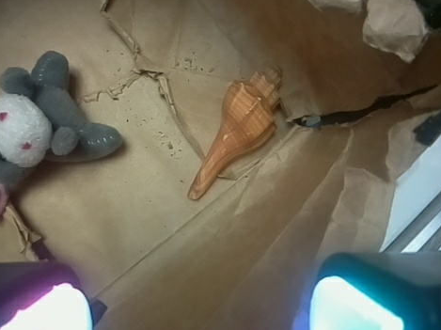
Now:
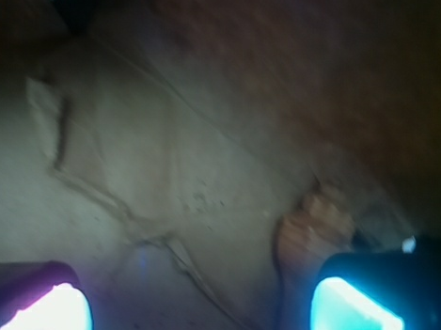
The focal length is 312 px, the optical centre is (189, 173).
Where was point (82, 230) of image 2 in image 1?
[110, 56]
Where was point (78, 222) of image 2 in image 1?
[109, 51]
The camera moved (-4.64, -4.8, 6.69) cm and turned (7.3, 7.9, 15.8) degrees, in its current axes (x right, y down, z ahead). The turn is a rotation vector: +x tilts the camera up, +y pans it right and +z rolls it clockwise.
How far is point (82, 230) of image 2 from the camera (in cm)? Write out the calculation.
Match in image 1: (110, 56)
Lens distortion: small
Corrected for the turn = (110, 56) rotated by (-7.3, -7.9, -15.8) degrees = (42, 126)
Parallax in y = 126 − 230 = -104 px
Pixels from centre = 126 − 173 = -47 px
Depth = (focal length × move down − pixels from centre × move ahead) / parallax = (312 × (-4.8) − (-47) × 6.69) / (-104) = (-1497.6 − (-314.43)) / (-104) = -1183.17 / (-104) = 11.4 cm
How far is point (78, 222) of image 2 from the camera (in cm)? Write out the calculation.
Match in image 1: (109, 51)
Lens distortion: small
Corrected for the turn = (109, 51) rotated by (-7.3, -7.9, -15.8) degrees = (40, 122)
Parallax in y = 122 − 222 = -100 px
Pixels from centre = 122 − 173 = -51 px
Depth = (focal length × move down − pixels from centre × move ahead) / parallax = (312 × (-4.8) − (-51) × 6.69) / (-100) = (-1497.6 − (-341.19)) / (-100) = -1156.41 / (-100) = 11.6 cm
